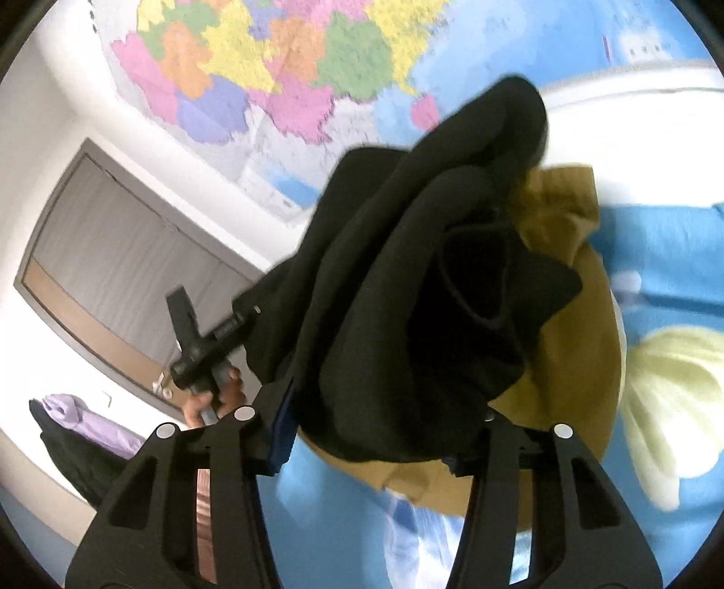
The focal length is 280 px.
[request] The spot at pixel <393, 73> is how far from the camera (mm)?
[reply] 162 mm.
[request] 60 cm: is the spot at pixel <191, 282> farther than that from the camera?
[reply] Yes.
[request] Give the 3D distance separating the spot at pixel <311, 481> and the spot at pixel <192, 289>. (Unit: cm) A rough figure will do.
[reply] 116 cm.
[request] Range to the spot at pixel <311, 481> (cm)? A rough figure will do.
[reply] 31 cm.
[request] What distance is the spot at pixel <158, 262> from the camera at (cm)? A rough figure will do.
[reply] 109 cm.
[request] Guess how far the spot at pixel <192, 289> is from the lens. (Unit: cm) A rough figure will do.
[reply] 117 cm.
